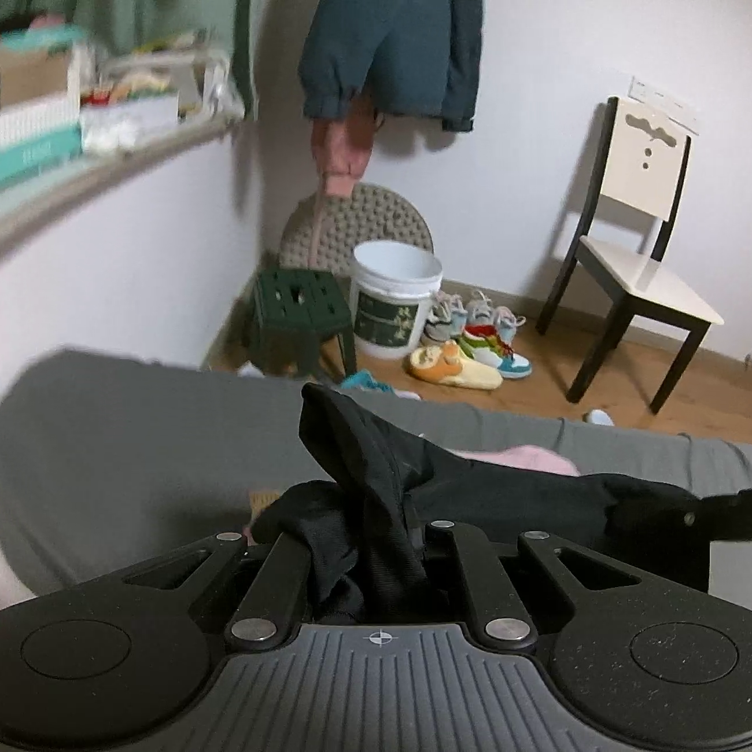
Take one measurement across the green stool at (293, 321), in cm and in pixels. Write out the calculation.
Real size ≈ 19.5 cm
Edges: (253, 321), (351, 322)
Apparent size = √((351 − 253)² + (322 − 321)²) = 98 px
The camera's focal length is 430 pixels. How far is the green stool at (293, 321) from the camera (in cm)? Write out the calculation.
Distance = focal length × real size / apparent size = 430 × 19.5 / 98 = 85.6 cm
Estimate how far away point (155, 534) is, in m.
0.229
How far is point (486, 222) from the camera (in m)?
1.197
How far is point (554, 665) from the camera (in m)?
0.051
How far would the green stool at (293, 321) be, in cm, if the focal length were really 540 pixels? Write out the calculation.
Distance = focal length × real size / apparent size = 540 × 19.5 / 98 = 107.4 cm
